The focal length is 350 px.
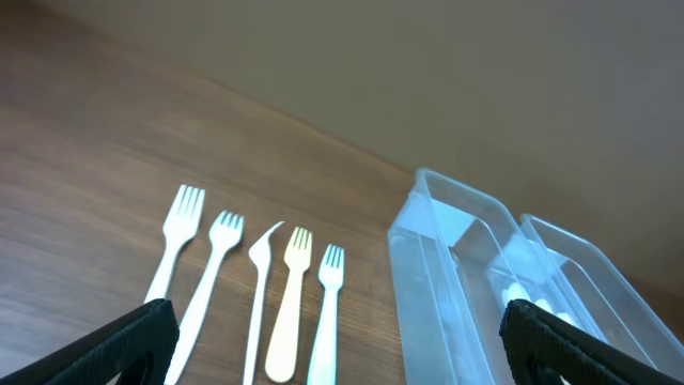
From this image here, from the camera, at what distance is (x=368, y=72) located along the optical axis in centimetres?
56.2

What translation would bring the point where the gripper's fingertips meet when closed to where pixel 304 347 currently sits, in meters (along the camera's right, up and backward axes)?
(-0.031, -0.091, -0.186)

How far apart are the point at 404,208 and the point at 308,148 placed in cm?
20.1

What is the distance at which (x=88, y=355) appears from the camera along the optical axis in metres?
0.064

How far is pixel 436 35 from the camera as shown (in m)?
0.522

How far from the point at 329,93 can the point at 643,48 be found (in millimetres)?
472

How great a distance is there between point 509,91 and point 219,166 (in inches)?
18.03

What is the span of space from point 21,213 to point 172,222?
10.6 centimetres

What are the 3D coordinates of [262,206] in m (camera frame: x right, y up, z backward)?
(-0.092, -0.015, -0.396)

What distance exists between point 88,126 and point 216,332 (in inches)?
10.96

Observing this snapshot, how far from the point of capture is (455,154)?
625 mm

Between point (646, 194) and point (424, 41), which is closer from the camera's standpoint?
point (424, 41)

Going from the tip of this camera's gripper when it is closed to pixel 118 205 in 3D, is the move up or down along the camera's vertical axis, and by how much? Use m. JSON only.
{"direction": "up", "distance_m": 0.023}

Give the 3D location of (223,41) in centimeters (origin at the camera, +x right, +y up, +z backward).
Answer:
(-19.4, 24.7, -56.0)

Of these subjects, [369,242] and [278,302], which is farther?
[369,242]

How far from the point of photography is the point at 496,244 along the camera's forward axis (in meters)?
0.442

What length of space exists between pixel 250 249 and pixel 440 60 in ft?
1.353

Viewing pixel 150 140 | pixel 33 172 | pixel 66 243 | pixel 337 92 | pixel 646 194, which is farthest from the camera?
pixel 646 194

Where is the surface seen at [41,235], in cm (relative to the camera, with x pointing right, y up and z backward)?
(-22.7, -3.2, -25.8)

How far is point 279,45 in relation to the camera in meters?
0.554

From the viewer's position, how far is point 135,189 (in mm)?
334

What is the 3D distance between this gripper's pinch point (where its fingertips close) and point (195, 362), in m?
0.193

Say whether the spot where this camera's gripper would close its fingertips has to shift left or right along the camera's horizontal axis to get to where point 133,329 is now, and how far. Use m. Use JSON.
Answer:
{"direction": "left", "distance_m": 0.046}

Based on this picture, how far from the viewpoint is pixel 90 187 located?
31.2cm

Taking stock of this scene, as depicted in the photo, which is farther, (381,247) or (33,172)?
(381,247)

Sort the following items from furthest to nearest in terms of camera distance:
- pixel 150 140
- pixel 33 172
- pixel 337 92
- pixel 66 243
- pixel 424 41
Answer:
pixel 337 92 → pixel 424 41 → pixel 150 140 → pixel 33 172 → pixel 66 243

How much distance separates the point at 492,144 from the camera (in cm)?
60.7
